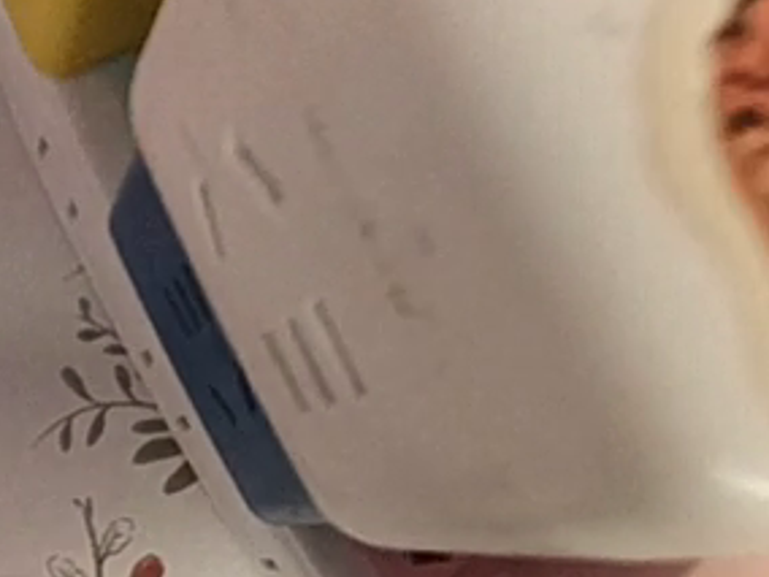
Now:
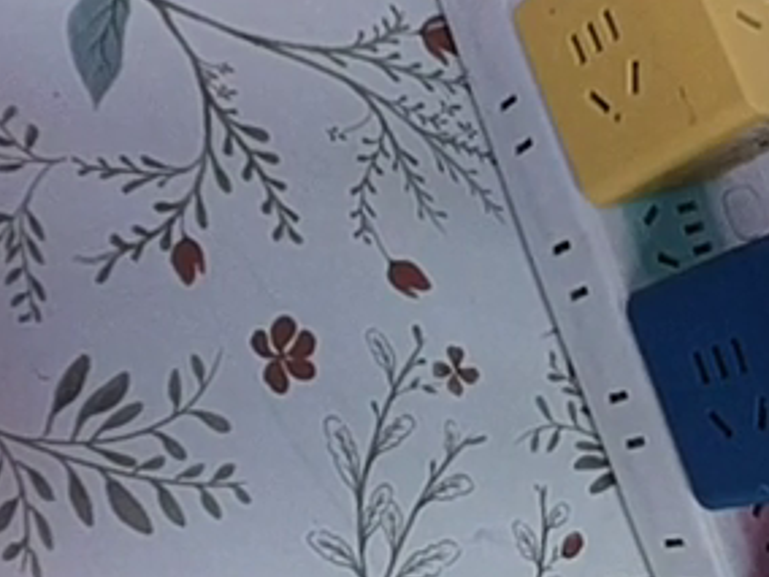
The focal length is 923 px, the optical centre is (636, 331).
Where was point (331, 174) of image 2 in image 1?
out of view
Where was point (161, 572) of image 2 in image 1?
out of view
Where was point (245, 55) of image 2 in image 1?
out of view
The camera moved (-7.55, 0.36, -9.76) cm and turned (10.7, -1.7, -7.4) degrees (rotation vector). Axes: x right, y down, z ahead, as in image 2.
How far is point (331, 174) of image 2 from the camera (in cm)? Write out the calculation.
In image 1: out of view, so can't triangulate
Depth ≈ 21.8 cm
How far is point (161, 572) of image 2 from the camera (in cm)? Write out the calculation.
In image 1: out of view, so can't triangulate
Depth ≈ 17.0 cm
